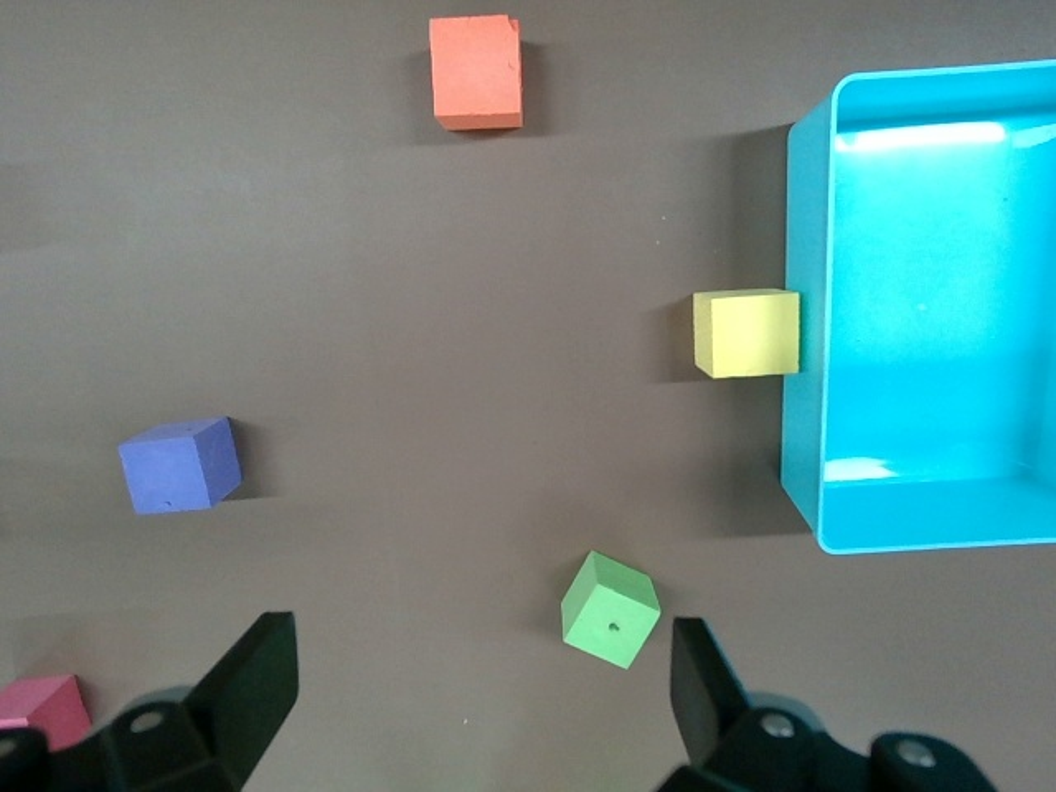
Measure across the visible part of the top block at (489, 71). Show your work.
True span ≈ 5.9 cm
Endpoints: (433, 75), (520, 70)
Span in pixels = √((520 - 433)² + (75 - 70)²) = 87 px
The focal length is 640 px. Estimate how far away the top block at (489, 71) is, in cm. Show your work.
Depth = focal length · true span / span in pixels = 640 · 5.9 / 87 = 43.4 cm
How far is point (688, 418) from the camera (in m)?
0.543
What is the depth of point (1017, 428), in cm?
53.6
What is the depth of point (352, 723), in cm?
61.7
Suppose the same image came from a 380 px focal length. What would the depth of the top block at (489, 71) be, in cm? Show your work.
Depth = focal length · true span / span in pixels = 380 · 5.9 / 87 = 25.8 cm
